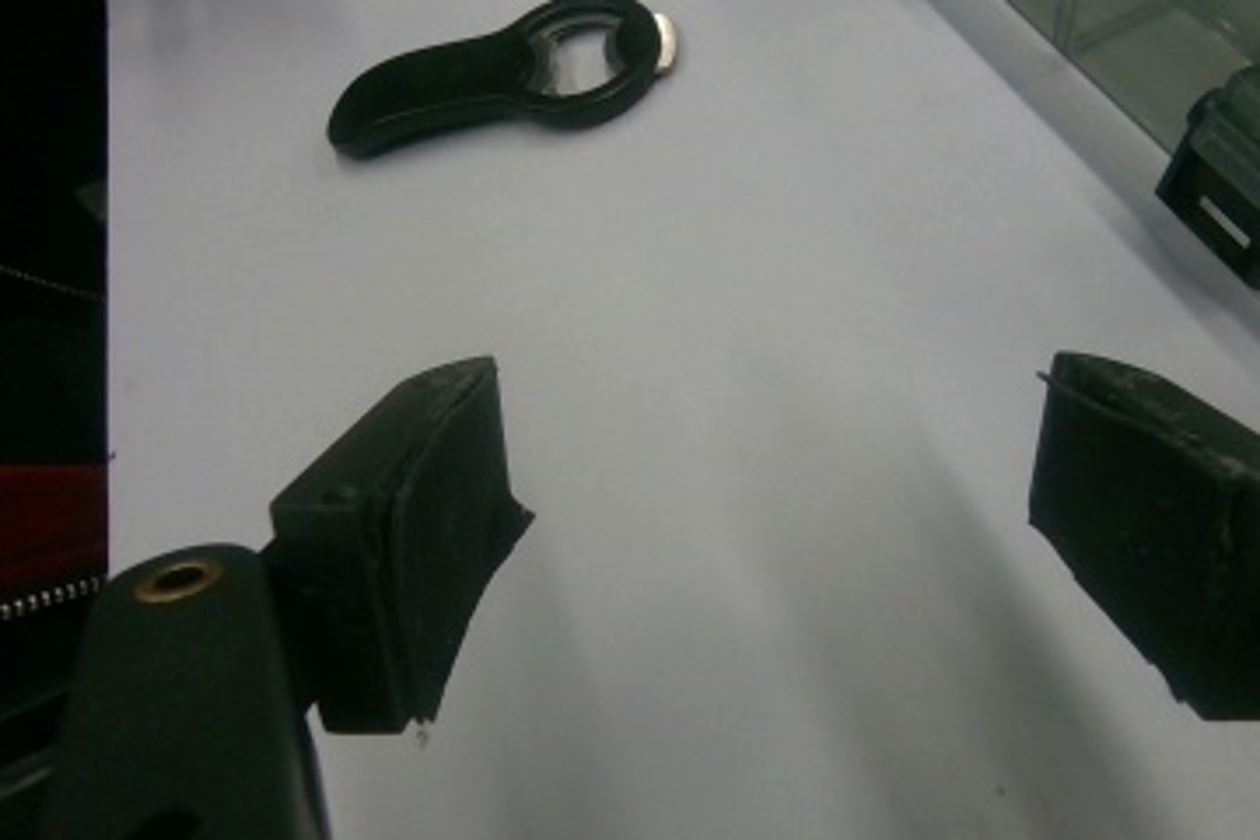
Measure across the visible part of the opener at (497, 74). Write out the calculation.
Real size ≈ 9.6 cm
Endpoints: (340, 96), (676, 50)
Apparent size = √((676 - 340)² + (96 - 50)²) = 339 px
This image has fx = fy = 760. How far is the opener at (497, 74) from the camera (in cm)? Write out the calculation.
Depth = focal length · real size / apparent size = 760 · 9.6 / 339 = 21.5 cm
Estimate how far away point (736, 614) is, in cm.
13.5
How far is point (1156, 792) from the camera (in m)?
0.11
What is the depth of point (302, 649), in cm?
7.0
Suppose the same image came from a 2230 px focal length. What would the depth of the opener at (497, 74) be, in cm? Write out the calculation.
Depth = focal length · real size / apparent size = 2230 · 9.6 / 339 = 63.2 cm
